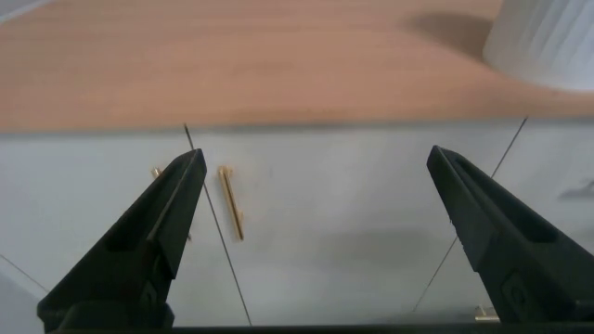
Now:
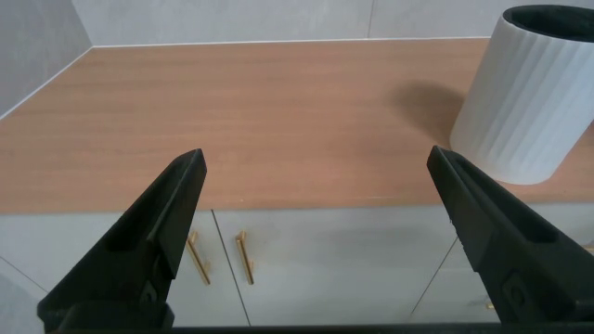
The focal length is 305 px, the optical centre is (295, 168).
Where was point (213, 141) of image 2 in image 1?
[194, 63]
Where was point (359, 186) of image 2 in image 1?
[375, 97]
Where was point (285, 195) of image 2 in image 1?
[280, 107]
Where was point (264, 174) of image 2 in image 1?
[255, 90]
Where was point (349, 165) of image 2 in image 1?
[361, 79]
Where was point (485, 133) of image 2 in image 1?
[540, 16]
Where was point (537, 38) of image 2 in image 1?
out of view
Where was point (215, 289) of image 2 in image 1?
[203, 255]
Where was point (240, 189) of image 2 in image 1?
[224, 103]
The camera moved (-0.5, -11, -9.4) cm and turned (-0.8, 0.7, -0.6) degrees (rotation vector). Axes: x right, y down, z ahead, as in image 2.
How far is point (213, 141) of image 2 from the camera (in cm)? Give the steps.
Same point in image 1: (194, 63)
Lens distortion: small
With the camera's turn undone = (194, 63) rotated by (0.8, -0.7, 0.6) degrees = (190, 57)
Disparity in y = 57 − 141 = -84 px
Pixels from centre = 57 − 168 = -111 px
Depth = (focal length × move down − pixels from centre × move ahead) / disparity = (305 × (-11) − (-111) × (-9.4)) / (-84) = (-3355 − 1043.4) / (-84) = -4398.4 / (-84) = 52.4 cm
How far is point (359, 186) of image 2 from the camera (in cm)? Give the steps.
Same point in image 1: (375, 97)
Lens distortion: small
With the camera's turn undone = (375, 97) rotated by (0.8, -0.7, 0.6) degrees = (372, 94)
Disparity in y = 94 − 186 = -92 px
Pixels from centre = 94 − 168 = -74 px
Depth = (focal length × move down − pixels from centre × move ahead) / disparity = (305 × (-11) − (-74) × (-9.4)) / (-92) = (-3355 − 695.6) / (-92) = -4050.6 / (-92) = 44.0 cm
